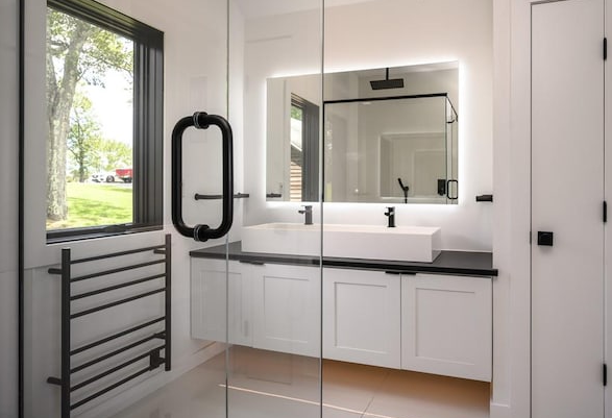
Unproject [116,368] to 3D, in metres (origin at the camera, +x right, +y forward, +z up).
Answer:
(-0.56, 1.37, -0.47)

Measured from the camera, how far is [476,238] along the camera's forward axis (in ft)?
9.89

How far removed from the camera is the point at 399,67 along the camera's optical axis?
10.4ft

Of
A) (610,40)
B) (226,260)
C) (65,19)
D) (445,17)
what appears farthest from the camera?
(445,17)

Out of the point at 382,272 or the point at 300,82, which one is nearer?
the point at 300,82

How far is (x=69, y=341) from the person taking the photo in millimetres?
1434

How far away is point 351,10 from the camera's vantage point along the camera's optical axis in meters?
3.30

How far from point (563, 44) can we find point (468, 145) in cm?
85

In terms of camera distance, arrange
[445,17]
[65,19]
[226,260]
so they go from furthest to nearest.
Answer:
1. [445,17]
2. [65,19]
3. [226,260]

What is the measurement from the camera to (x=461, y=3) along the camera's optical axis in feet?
9.80

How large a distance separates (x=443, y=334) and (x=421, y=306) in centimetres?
18

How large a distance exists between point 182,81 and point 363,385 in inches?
93.6

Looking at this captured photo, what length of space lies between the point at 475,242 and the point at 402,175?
66cm

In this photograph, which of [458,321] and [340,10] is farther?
[340,10]

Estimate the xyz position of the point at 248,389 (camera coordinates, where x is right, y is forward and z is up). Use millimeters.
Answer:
(-152, 1228, -481)

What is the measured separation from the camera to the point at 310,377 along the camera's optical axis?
4.38 ft

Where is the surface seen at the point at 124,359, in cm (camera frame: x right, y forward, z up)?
(-54, 137, -44)

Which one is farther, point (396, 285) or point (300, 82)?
point (396, 285)

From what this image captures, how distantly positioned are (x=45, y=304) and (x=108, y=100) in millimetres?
679

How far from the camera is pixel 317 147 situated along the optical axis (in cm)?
144

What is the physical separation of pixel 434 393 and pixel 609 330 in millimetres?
1065

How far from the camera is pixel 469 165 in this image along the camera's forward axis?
300 centimetres

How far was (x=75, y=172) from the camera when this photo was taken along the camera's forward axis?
144cm
